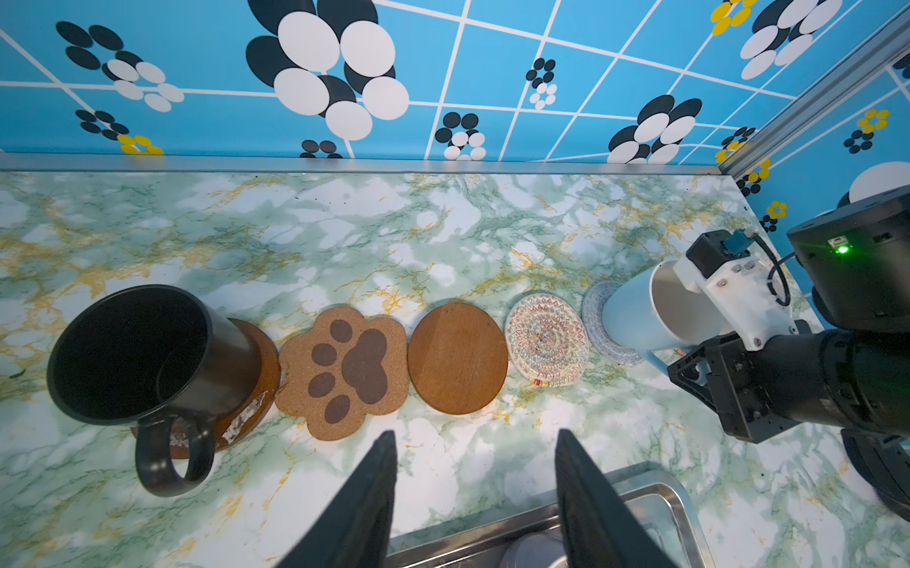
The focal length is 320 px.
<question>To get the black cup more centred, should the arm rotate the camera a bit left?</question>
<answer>Yes.</answer>
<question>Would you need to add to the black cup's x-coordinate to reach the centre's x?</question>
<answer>Yes.</answer>
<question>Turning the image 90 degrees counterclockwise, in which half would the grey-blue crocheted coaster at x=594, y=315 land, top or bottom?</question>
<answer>Top.</answer>
